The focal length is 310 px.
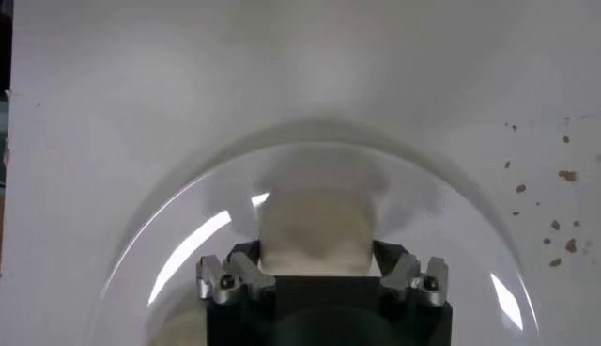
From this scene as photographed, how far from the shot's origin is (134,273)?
21.9 centimetres

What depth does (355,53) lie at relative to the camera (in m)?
0.25

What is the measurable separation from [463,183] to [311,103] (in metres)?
0.14

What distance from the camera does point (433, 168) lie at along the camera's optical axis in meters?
0.25

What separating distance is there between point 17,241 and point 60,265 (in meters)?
0.04

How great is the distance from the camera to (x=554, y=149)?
0.25m

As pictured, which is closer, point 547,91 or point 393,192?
point 393,192

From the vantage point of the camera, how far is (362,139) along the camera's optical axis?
0.25 m

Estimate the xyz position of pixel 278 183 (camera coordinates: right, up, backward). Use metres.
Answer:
(-0.019, -0.007, -0.228)

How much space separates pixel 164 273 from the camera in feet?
0.74

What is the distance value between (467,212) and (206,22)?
0.26 m

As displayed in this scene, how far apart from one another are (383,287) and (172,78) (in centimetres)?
21.7

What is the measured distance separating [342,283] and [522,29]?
0.26 metres

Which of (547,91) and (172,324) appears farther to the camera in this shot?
(547,91)

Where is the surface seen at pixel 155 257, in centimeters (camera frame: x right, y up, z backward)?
(-10.8, -6.0, -22.2)

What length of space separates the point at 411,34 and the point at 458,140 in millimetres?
95

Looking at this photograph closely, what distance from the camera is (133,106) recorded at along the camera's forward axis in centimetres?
24.3

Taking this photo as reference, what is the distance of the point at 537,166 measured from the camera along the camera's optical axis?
249 millimetres

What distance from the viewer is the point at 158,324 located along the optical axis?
22.7cm

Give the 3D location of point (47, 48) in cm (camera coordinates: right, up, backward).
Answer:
(-20.5, 10.0, -24.4)
